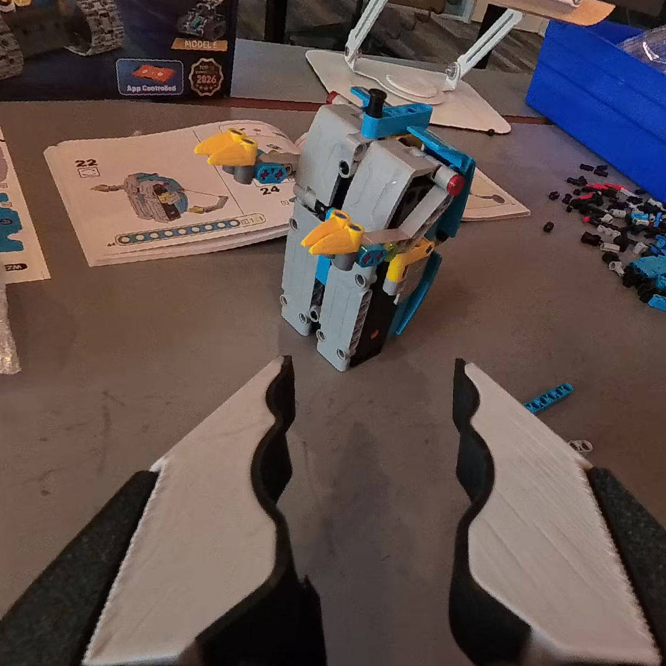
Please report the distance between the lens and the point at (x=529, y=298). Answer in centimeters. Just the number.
35.8

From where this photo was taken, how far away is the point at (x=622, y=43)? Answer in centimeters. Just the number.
65.2

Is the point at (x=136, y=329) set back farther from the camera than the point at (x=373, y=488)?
Yes.

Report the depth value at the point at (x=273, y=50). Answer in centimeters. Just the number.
62.4

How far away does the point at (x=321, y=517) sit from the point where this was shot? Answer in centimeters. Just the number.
20.2

